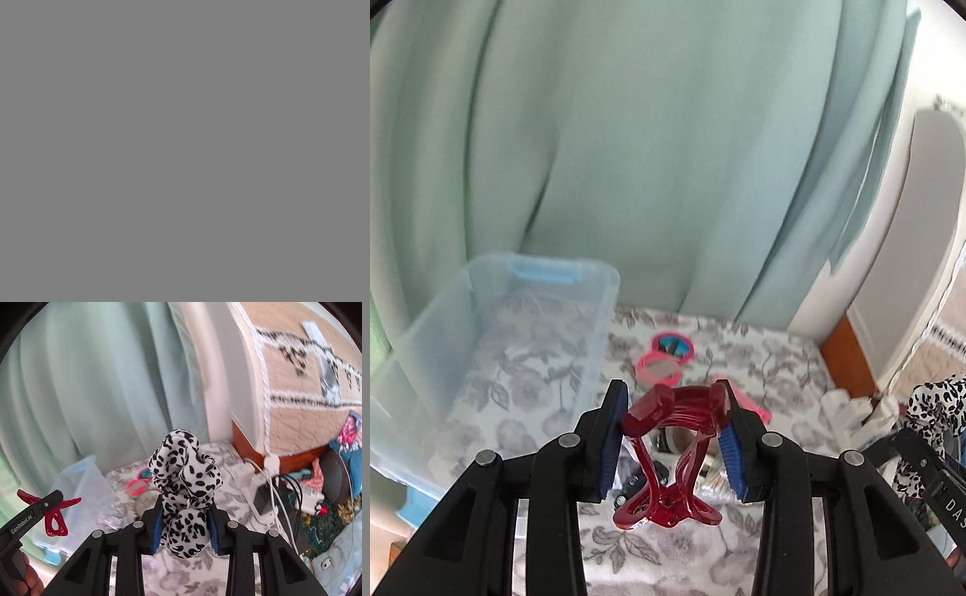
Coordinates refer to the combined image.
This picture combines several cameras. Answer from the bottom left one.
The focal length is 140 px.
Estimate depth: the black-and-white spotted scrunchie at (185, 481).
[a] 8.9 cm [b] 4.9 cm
a

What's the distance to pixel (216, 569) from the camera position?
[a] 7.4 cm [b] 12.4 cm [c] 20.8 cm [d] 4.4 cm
c

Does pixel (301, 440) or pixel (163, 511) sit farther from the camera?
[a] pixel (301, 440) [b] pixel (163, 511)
a

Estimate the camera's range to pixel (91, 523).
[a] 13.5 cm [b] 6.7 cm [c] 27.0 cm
c

